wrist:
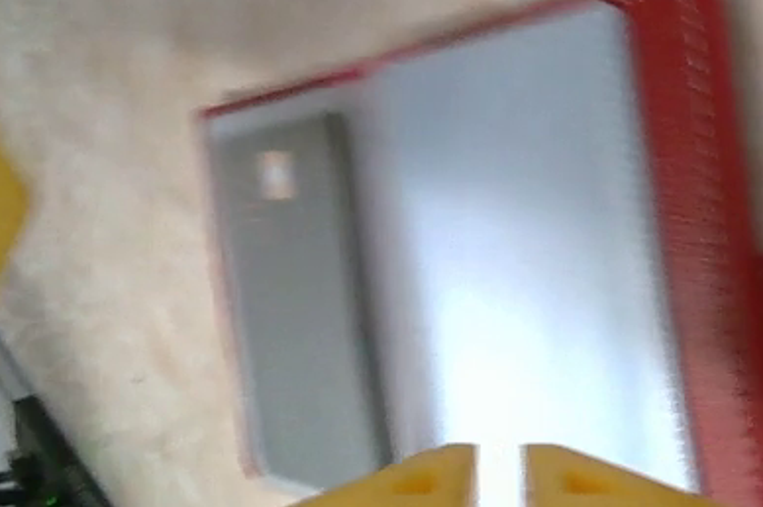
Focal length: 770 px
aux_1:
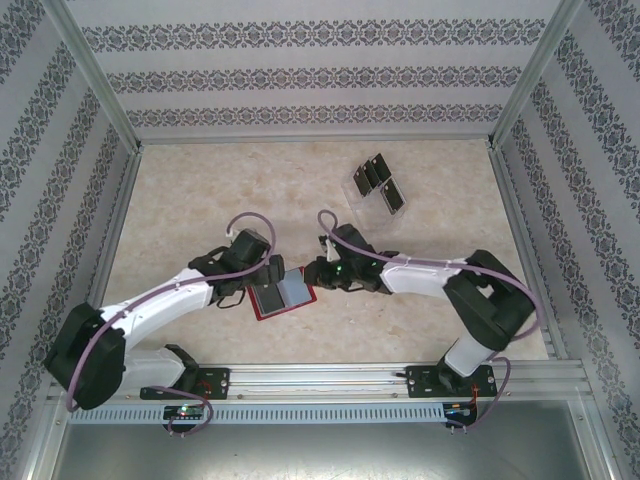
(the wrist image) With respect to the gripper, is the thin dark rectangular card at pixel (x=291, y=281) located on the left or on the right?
left
